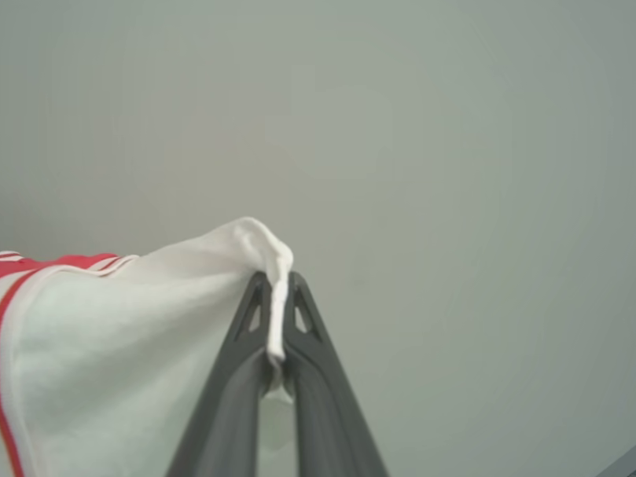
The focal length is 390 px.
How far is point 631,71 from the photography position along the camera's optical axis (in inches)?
13.00

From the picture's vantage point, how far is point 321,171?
32.8 cm

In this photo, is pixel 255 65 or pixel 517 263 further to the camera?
pixel 517 263

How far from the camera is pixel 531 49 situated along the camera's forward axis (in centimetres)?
32.0

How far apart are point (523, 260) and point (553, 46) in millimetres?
173

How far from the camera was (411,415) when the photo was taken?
1.320 ft

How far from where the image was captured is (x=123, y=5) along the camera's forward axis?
284 mm

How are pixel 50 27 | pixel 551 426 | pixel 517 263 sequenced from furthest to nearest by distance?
pixel 551 426 → pixel 517 263 → pixel 50 27

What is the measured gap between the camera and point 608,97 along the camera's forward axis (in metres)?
0.334

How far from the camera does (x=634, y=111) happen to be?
0.339 m

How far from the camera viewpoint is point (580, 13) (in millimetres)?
315

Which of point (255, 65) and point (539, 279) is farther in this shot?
point (539, 279)

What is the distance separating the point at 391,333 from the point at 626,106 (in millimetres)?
265

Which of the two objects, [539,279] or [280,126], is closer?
[280,126]

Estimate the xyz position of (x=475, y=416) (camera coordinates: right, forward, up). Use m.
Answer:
(0.157, 0.411, -0.181)

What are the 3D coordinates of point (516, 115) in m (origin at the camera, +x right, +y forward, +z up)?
(0.156, 0.332, 0.098)

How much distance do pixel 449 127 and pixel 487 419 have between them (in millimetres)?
293

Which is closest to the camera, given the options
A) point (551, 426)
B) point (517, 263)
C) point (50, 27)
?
point (50, 27)

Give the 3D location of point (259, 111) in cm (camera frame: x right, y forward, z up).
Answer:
(-4.8, 31.1, 10.2)

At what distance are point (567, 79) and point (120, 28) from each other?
353mm

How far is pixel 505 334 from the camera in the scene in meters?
0.387

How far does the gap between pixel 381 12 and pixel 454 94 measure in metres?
0.084

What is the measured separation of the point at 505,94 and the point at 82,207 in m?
0.369
